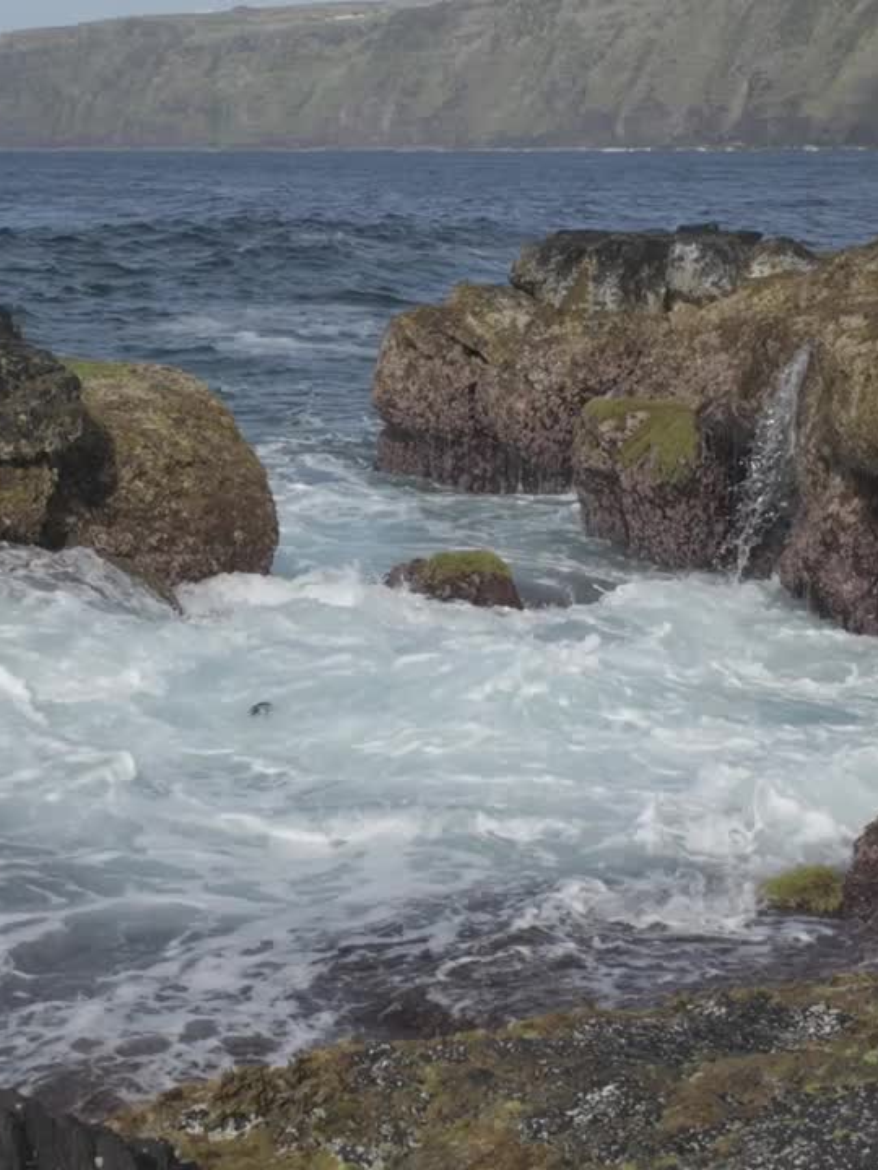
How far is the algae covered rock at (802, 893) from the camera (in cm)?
823.4
